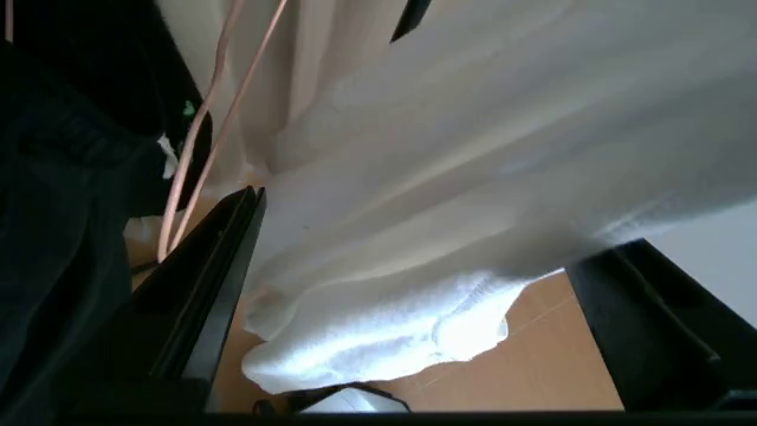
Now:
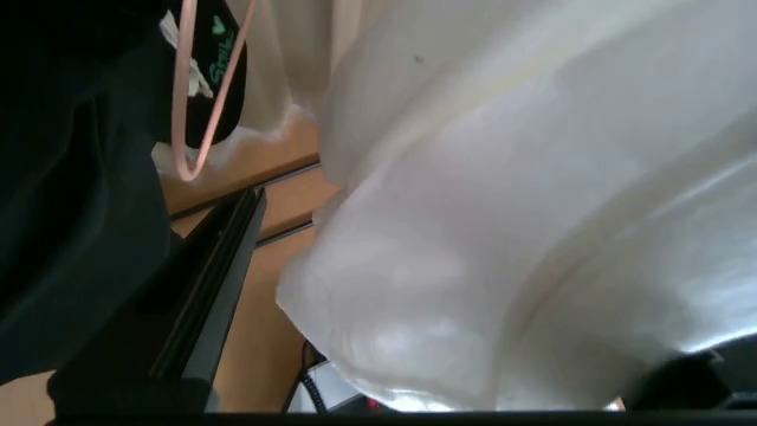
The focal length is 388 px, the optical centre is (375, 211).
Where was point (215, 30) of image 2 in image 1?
[186, 112]
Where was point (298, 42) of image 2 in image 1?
[255, 113]
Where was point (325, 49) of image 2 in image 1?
[281, 121]
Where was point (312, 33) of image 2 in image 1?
[269, 108]
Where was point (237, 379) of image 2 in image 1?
out of view
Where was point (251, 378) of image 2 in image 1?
out of view
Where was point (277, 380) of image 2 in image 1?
out of view
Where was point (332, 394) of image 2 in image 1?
out of view
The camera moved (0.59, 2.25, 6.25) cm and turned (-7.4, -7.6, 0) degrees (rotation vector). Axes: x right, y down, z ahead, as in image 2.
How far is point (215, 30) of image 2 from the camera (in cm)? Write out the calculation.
Match in image 1: (186, 112)
Lens distortion: small
Without the rotation = (186, 112) rotated by (7.4, 7.6, 0) degrees = (240, 64)
Parallax in y = 64 - 30 = 34 px
Pixels from centre = 64 - 211 = -147 px
Depth = (focal length × move down - pixels from centre × move ahead) / parallax = (388 × 2.25 - (-147) × 6.25) / 34 = (873 - (-918.75)) / 34 = 1791.75 / 34 = 52.7 cm
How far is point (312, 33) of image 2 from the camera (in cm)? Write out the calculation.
Match in image 1: (269, 108)
Lens distortion: small
Without the rotation = (269, 108) rotated by (7.4, 7.6, 0) degrees = (319, 56)
Parallax in y = 56 - 33 = 23 px
Pixels from centre = 56 - 211 = -155 px
Depth = (focal length × move down - pixels from centre × move ahead) / parallax = (388 × 2.25 - (-155) × 6.25) / 23 = (873 - (-968.75)) / 23 = 1841.75 / 23 = 80.1 cm
